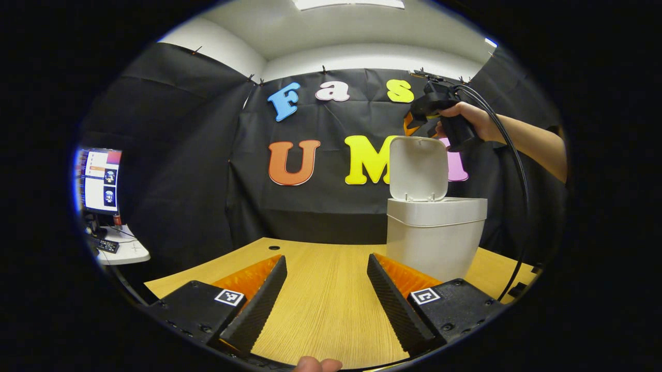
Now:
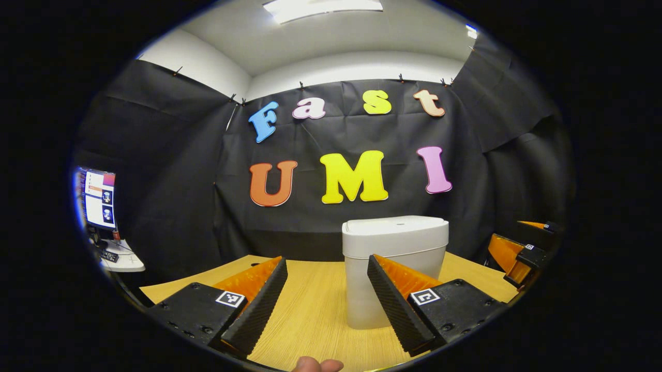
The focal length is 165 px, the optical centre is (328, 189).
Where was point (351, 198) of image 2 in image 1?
[375, 180]
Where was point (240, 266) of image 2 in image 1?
[254, 251]
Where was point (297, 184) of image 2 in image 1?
[320, 163]
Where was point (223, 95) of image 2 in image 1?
[241, 74]
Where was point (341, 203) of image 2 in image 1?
[365, 184]
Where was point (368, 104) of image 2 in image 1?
[392, 92]
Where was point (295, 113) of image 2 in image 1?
[318, 95]
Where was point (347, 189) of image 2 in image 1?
[371, 171]
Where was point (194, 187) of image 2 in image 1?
[208, 165]
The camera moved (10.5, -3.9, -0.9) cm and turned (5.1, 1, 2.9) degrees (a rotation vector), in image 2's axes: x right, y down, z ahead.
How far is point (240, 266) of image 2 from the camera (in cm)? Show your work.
In image 1: (254, 251)
Lens distortion: too large to triangulate
Depth ≈ 60.1 cm
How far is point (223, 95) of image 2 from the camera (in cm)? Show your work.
In image 1: (241, 74)
Lens distortion: too large to triangulate
Depth ≈ 91.3 cm
